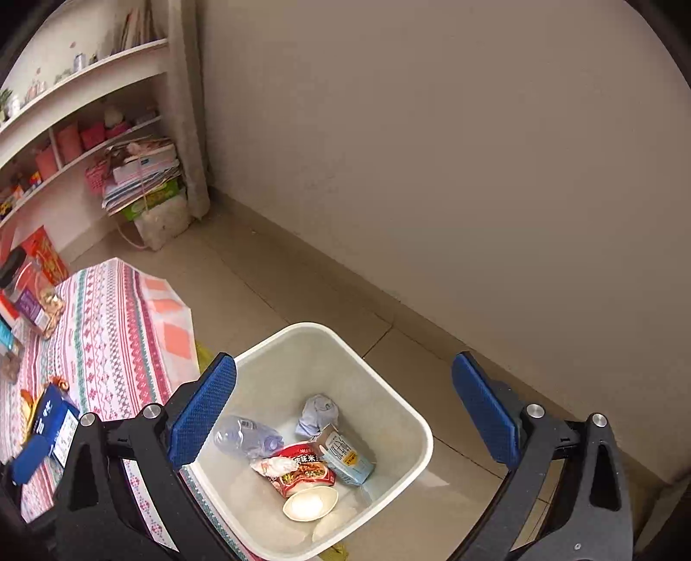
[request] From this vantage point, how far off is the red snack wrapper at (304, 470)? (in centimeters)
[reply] 34.8 centimeters
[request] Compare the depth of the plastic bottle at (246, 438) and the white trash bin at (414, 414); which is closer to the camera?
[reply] the white trash bin
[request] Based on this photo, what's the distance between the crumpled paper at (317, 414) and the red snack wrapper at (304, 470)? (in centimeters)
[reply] 10.4 centimeters
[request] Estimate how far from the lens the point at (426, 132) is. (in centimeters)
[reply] 34.0 centimeters
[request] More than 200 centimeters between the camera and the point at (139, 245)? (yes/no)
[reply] no
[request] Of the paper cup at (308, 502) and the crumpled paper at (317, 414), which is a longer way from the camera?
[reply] the crumpled paper
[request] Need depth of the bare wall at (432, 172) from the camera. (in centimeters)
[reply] 37.3 centimeters
